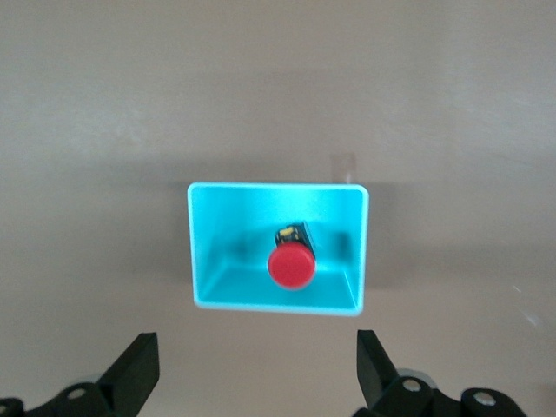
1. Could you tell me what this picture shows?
Two black gripper fingers are near a bright blue rectangular container on a plain greyish-beige surface, and inside it is a round red-topped object next to a small dark item with yellow markings.
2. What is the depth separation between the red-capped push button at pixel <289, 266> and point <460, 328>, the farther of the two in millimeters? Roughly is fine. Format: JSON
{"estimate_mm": 77}
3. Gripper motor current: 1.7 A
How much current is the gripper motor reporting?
The gripper motor is reporting 1.7 A.
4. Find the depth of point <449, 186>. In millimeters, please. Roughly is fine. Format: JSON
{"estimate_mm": 317}
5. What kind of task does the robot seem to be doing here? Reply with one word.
Picking
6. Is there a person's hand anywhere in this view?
No, there is no hand in view.
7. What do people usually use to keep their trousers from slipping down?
A belt
